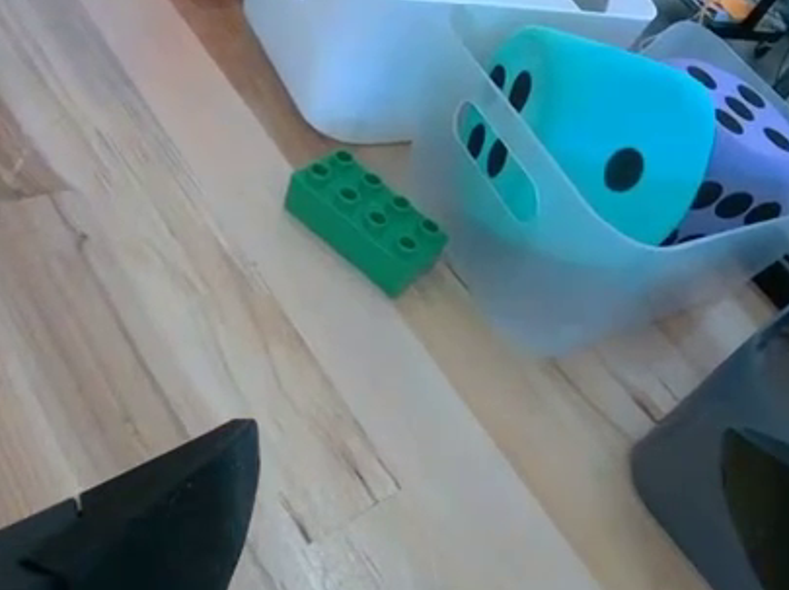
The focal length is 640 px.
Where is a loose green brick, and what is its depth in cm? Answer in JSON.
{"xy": [369, 221], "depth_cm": 25.8}
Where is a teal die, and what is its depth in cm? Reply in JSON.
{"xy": [601, 133], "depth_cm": 23.5}
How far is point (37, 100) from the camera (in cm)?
26.0
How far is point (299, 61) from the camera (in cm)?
29.8
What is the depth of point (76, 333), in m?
0.21
